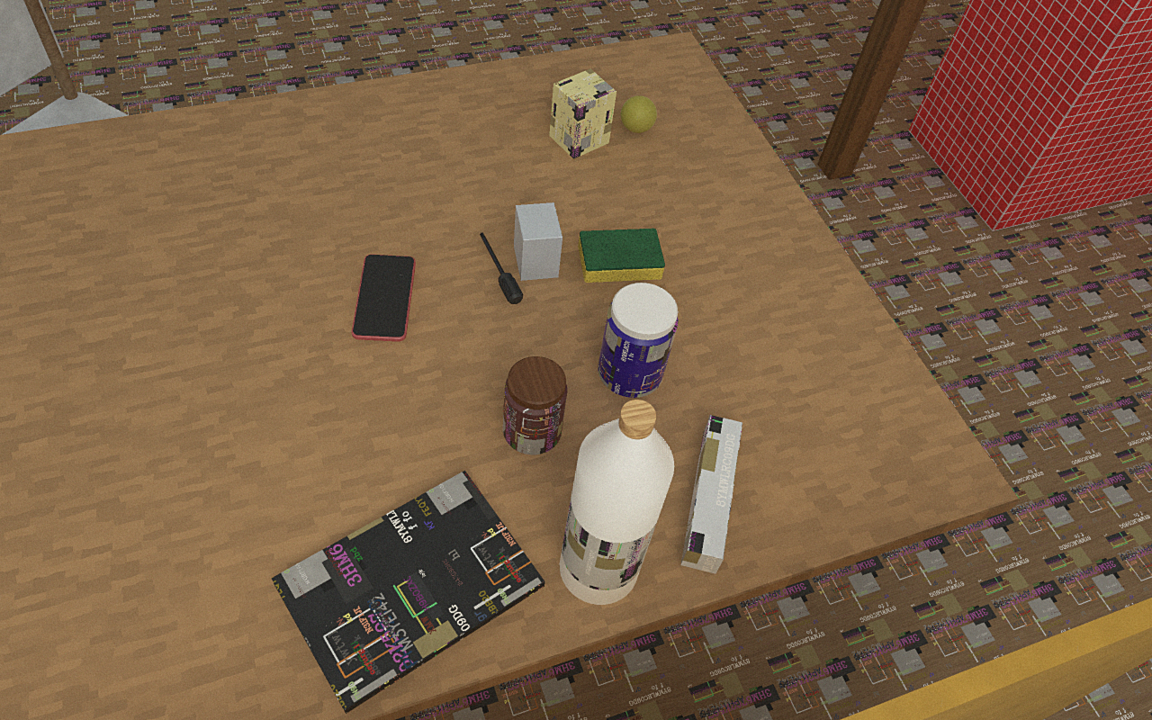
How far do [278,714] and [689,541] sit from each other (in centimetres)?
45.4

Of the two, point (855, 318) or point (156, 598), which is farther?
point (855, 318)

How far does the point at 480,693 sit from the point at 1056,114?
2041 millimetres

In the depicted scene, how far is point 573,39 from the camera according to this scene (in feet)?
10.29

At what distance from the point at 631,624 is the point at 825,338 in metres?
0.49

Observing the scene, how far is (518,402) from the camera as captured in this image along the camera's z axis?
1026 millimetres

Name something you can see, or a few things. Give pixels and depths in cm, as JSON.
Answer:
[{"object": "jar", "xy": [534, 405], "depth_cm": 102.0}, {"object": "ball", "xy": [638, 114], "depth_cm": 142.6}]

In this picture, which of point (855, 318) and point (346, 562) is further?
point (855, 318)

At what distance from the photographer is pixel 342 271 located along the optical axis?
4.098 ft

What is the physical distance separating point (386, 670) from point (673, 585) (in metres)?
0.32

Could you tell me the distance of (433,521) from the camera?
1.03 metres

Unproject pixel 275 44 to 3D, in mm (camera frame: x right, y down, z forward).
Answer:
(-965, -1014, 2981)

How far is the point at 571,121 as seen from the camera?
1377 millimetres

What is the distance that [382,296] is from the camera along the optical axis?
1219 millimetres

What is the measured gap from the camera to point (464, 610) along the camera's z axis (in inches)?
38.28

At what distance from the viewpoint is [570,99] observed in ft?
4.43

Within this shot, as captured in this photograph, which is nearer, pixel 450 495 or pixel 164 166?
pixel 450 495

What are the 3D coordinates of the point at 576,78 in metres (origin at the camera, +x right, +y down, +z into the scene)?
(0.001, -0.418, 1.379)
